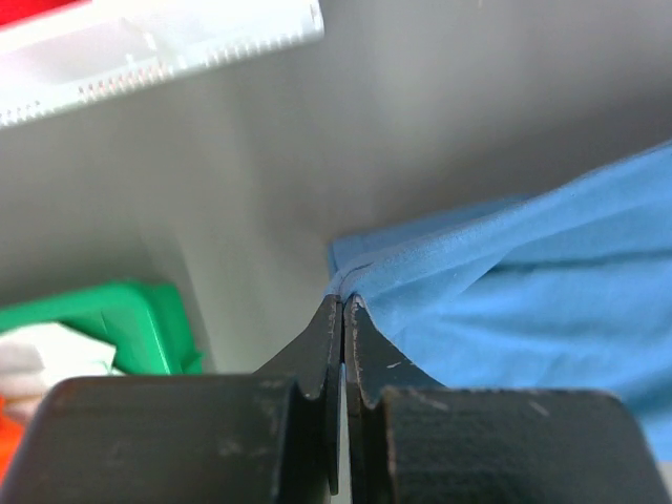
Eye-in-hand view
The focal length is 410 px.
1. what is distance between point (x=575, y=482) and point (x=404, y=125)
Report lengths in centimetres. Reply in plain English.
The distance of point (x=575, y=482) from point (x=404, y=125) is about 23.9 cm.
2. I'd like to know the distance between point (x=393, y=449) and point (x=595, y=171). Report lengths in centimetres. Reply in plain English.
The actual distance between point (x=393, y=449) and point (x=595, y=171) is close to 26.9 cm.
3. Which is the far one, point (x=595, y=171) or point (x=575, y=482)? Reply in plain English.
Of point (x=595, y=171) and point (x=575, y=482), the more distant from the viewpoint is point (x=595, y=171).
4. Which lies at the greater depth: point (x=393, y=449) or point (x=358, y=121)? Reply in plain English.
As for point (x=393, y=449) and point (x=358, y=121), the farther away is point (x=358, y=121).
